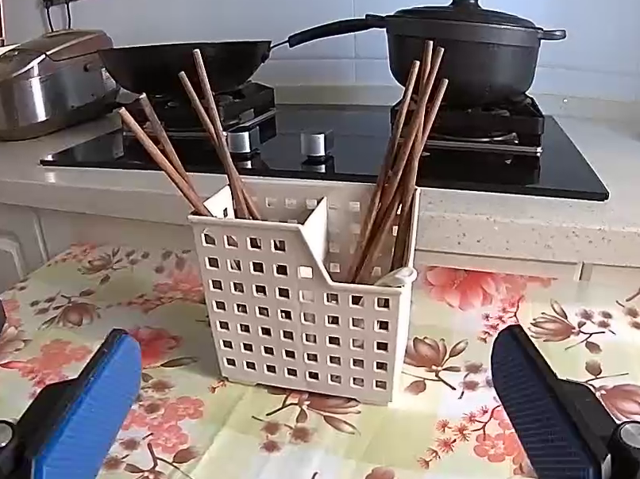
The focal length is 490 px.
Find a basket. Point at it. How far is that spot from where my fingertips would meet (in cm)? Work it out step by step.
Where the fingertips would meet: pixel (320, 341), depth ≈ 12.9 cm
Basket: pixel (293, 327), depth ≈ 33.8 cm
Forward = object depth - fingertip depth = 33.8 - 12.9 = 20.9 cm
Right of the fingertips ≈ -1.7 cm
Down from the fingertips ≈ 4.9 cm
Total distance = √(forward² + right² + down²) = √(20.9² + (-1.7)² + 4.9²) = 21.5 cm
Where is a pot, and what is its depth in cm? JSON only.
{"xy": [491, 48], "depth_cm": 57.8}
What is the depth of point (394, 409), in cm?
34.2
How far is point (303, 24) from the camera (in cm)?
102.5
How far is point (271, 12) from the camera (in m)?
1.035
